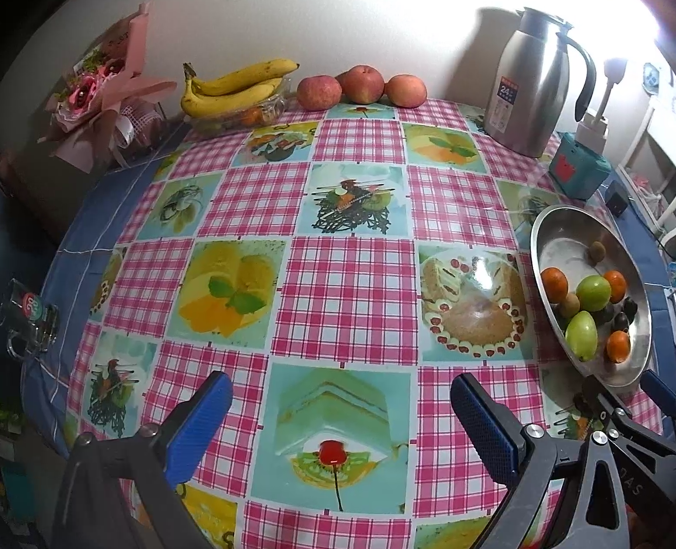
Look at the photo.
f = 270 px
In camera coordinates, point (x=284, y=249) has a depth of 27 cm.
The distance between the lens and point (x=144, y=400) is 19 cm.
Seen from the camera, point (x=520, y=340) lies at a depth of 20 cm.
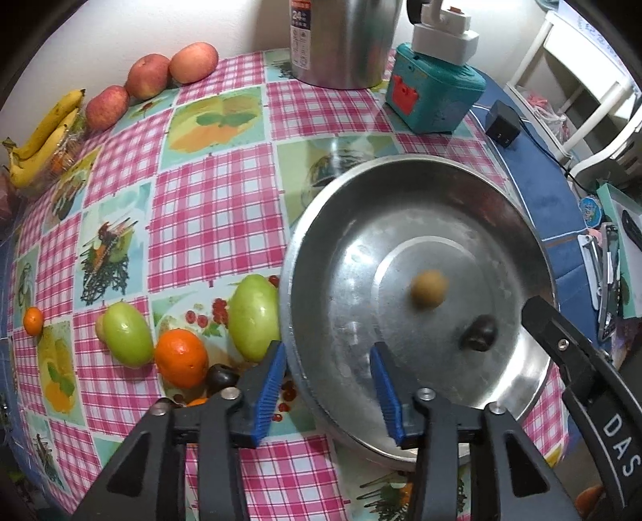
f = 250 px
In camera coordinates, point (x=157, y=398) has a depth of 15 cm.
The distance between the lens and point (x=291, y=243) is 15 cm.
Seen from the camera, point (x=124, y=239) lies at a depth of 17 cm.
